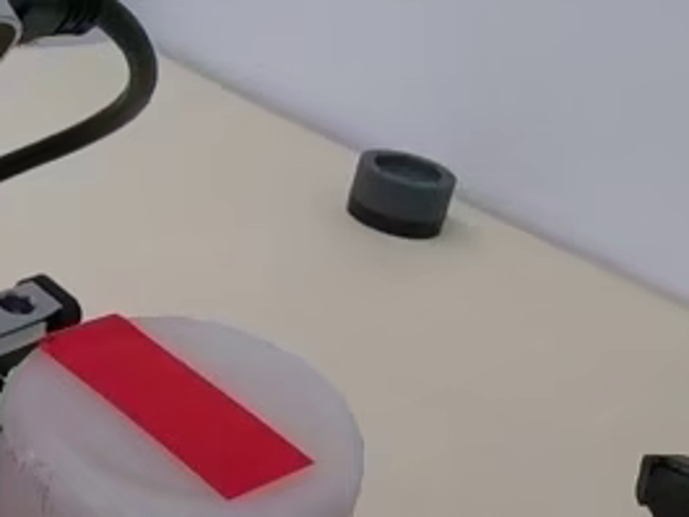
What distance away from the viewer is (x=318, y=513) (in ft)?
0.34

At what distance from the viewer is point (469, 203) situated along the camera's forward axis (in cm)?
73.8

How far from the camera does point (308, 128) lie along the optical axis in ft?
2.61

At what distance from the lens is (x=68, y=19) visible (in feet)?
0.56

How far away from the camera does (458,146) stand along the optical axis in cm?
73.5

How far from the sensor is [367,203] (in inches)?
25.29

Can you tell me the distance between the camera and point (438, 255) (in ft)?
2.10
